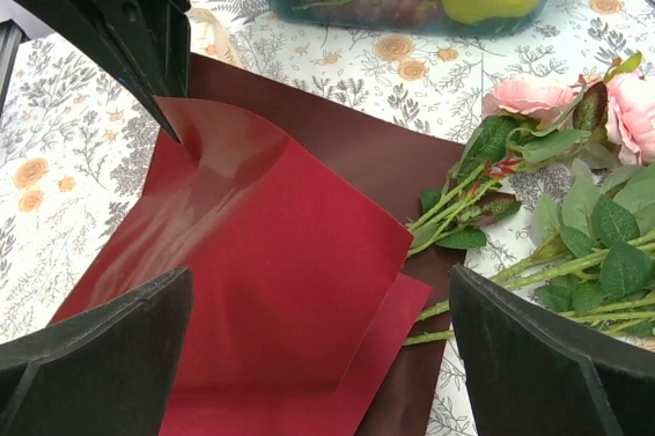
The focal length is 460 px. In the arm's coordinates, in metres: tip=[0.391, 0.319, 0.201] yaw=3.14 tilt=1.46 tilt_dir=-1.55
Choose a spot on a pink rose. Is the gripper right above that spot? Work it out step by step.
Pink rose: at (642, 120)
Going straight down, the gripper lands at: (368, 394)
Error right in the image: about 0.198 m
Error up in the image: about 0.156 m
Image right, in the arm's axes = (cos(yaw), sin(yaw)) = (cos(3.14), sin(3.14)) = (-1.000, 0.002)
Image up, in the arm's axes = (-sin(yaw), cos(yaw)) = (-0.002, -1.000)
Move = error right * image right + error up * image up = 0.198 * (-1.000, 0.002) + 0.156 * (-0.002, -1.000) = (-0.198, -0.156) m
New position = tip + move = (0.391, 0.319) + (-0.198, -0.156) = (0.193, 0.163) m
Length of the move = sqrt((-0.198)^2 + (-0.156)^2) = 0.252 m
Lined up (within 0.02 m)? 0.252 >= 0.02, so no
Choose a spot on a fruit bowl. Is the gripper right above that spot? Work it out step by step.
Fruit bowl: at (473, 4)
Going straight down, the gripper lands at: (368, 394)
Error right in the image: about 0.118 m
Error up in the image: about 0.330 m
Image right, in the arm's axes = (cos(yaw), sin(yaw)) = (cos(3.14), sin(3.14)) = (-1.000, 0.002)
Image up, in the arm's axes = (-sin(yaw), cos(yaw)) = (-0.002, -1.000)
Move = error right * image right + error up * image up = 0.118 * (-1.000, 0.002) + 0.330 * (-0.002, -1.000) = (-0.119, -0.330) m
New position = tip + move = (0.391, 0.319) + (-0.119, -0.330) = (0.272, -0.011) m
Length of the move = sqrt((-0.119)^2 + (-0.330)^2) = 0.351 m
Lined up (within 0.02 m)? 0.351 >= 0.02, so no
